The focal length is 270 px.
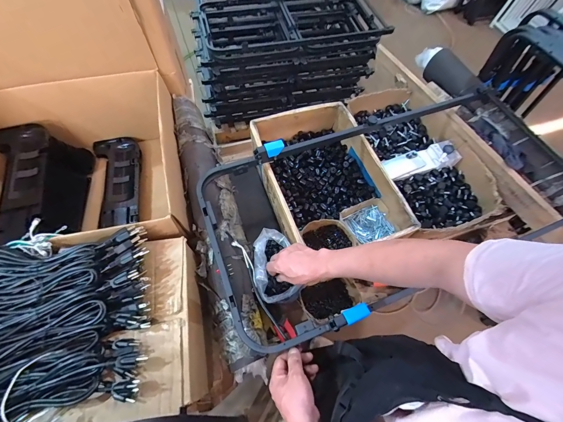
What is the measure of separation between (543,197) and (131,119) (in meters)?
1.349

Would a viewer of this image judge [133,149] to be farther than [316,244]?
Yes

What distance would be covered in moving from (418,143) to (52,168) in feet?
4.128

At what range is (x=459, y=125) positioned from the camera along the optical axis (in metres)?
0.916

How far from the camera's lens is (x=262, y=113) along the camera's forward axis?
1951 mm

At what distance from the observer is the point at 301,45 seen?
154.3cm

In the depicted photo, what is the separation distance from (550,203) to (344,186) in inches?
22.92

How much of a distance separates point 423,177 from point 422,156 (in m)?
0.080

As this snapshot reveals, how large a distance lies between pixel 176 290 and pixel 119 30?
0.719 meters

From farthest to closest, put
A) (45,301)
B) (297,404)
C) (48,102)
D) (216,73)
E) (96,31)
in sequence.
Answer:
(216,73) > (48,102) > (96,31) > (45,301) > (297,404)

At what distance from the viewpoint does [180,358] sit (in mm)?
528

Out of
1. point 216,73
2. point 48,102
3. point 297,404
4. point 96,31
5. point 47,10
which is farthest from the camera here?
point 216,73

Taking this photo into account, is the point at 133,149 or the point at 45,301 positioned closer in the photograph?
the point at 45,301

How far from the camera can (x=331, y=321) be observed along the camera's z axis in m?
0.559

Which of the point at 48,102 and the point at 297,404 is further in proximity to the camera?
the point at 48,102

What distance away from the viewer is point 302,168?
37.88 inches

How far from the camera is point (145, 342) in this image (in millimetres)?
545

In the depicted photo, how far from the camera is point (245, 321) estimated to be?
603 millimetres

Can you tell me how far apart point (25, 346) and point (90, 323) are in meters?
0.110

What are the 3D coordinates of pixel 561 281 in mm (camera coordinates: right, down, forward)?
(256, 65, 249)

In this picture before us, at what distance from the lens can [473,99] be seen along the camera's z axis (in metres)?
0.930

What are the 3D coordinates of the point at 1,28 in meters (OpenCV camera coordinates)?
(-0.690, -0.449, 0.668)

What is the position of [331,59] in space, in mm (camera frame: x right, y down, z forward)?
(386, -1158, 2076)
